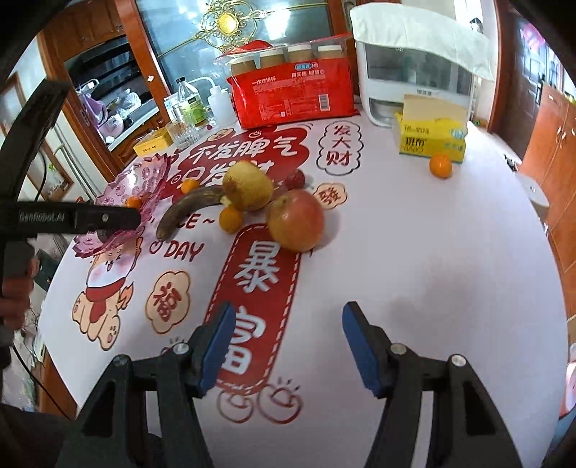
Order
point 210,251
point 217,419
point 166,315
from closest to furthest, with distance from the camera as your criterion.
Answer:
point 217,419, point 166,315, point 210,251

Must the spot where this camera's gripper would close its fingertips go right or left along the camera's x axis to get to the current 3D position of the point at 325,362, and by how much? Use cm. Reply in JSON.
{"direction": "right", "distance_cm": 3.3}

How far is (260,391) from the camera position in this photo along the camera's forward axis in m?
0.178

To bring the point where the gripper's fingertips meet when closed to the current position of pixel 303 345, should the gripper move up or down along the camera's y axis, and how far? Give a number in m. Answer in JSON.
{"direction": "down", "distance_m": 0.058}

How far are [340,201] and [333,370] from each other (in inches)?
8.54

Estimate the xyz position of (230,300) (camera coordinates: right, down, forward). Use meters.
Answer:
(-0.066, 0.061, 0.241)

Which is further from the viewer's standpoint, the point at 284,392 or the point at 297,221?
the point at 297,221

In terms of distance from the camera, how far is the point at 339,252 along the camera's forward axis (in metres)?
0.251

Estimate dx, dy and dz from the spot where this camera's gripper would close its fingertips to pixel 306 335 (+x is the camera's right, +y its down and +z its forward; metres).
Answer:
(0.016, 0.050, 0.074)

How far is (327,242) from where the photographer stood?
263 mm

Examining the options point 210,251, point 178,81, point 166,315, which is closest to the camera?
point 166,315

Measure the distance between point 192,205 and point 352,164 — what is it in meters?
0.276

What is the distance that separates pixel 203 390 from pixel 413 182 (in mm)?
357

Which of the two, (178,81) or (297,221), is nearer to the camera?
(297,221)

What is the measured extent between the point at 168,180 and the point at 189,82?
1.364 ft

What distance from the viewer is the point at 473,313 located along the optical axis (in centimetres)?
17.0

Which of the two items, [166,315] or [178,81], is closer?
[166,315]

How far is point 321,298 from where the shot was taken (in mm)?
223

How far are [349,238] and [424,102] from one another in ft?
1.052

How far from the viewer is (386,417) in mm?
44

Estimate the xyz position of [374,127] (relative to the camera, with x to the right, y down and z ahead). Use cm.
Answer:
(18.9, -26.6, 41.0)

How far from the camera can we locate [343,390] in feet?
0.543

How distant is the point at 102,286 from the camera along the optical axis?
29.7cm

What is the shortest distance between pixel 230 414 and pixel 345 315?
164 mm

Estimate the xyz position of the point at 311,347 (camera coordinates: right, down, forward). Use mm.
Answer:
(22, 96, 196)

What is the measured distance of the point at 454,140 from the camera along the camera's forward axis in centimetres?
27.0

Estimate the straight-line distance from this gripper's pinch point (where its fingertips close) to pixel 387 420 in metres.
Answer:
0.091
